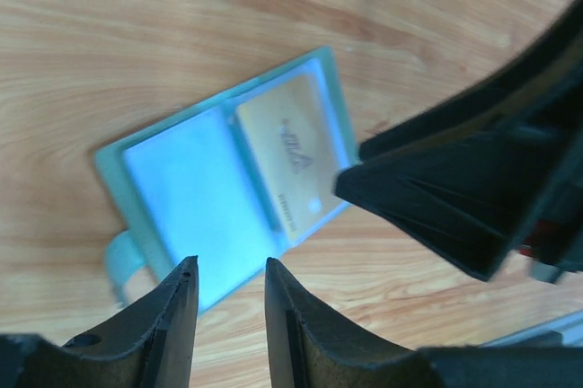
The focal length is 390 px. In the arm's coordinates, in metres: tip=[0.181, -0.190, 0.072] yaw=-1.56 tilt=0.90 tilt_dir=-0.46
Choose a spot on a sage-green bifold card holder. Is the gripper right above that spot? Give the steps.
Sage-green bifold card holder: pixel (220, 175)
Where the gripper would land: (171, 239)
Offset right in the image ≈ 0.027 m
Offset up in the image ≈ 0.033 m
Image right, in the arm's axes = (cos(yaw), sin(yaw)) = (cos(-1.56), sin(-1.56)) = (0.011, -1.000)
Image up, in the arm's axes = (-sin(yaw), cos(yaw)) = (1.000, 0.011)
Move = offset right · image right + offset up · image up = 0.027 · (0.011, -1.000) + 0.033 · (1.000, 0.011) = (0.033, -0.027) m
Goal = tip + move = (0.181, -0.190) + (0.033, -0.027) = (0.214, -0.217) m
Distance to move = √(0.033² + (-0.027)²) = 0.043 m
Lined up (within 0.02 m)? 0.043 ≥ 0.02, so no
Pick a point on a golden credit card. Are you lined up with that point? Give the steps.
Golden credit card: pixel (281, 117)
Where the gripper would land: (171, 239)
Offset right in the image ≈ 0.064 m
Offset up in the image ≈ 0.066 m
Image right, in the arm's axes = (cos(yaw), sin(yaw)) = (cos(-1.56), sin(-1.56)) = (0.011, -1.000)
Image up, in the arm's axes = (-sin(yaw), cos(yaw)) = (1.000, 0.011)
Move = offset right · image right + offset up · image up = 0.064 · (0.011, -1.000) + 0.066 · (1.000, 0.011) = (0.067, -0.063) m
Goal = tip + move = (0.181, -0.190) + (0.067, -0.063) = (0.248, -0.253) m
Distance to move = √(0.067² + (-0.063)²) = 0.092 m
Lined up (within 0.02 m)? 0.092 ≥ 0.02, so no
